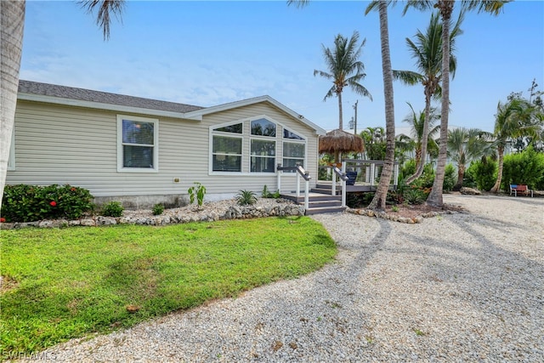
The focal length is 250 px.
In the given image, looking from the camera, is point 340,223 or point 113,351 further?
point 340,223

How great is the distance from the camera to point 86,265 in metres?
3.59

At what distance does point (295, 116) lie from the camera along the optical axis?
405 inches

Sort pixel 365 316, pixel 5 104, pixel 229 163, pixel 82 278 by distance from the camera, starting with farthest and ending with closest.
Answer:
pixel 229 163 > pixel 82 278 > pixel 365 316 > pixel 5 104

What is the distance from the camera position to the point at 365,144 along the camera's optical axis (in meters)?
22.2

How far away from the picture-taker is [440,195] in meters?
9.97

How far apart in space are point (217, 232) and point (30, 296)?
10.8 ft

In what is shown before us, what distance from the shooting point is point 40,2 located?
533 centimetres

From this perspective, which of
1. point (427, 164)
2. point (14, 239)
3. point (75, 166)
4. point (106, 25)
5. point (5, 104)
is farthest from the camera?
point (427, 164)

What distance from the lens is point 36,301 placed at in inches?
103

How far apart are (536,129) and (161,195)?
20.7 m

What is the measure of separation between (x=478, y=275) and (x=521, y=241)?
11.2ft

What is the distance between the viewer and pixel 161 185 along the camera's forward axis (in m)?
8.27

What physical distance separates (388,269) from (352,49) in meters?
18.3

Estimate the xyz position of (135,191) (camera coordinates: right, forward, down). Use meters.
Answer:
(-4.30, 7.90, 0.32)

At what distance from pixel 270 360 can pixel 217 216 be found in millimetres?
5389

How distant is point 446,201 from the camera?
12453 millimetres

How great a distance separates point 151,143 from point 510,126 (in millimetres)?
19890

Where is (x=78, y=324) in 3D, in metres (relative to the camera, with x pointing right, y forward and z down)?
(-1.79, 2.31, 1.32)

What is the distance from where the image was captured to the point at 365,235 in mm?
6062

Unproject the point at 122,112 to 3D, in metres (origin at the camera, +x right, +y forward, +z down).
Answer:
(-4.49, 7.54, -2.07)

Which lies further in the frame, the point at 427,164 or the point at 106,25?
the point at 427,164

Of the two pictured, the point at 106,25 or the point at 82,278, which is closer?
the point at 82,278
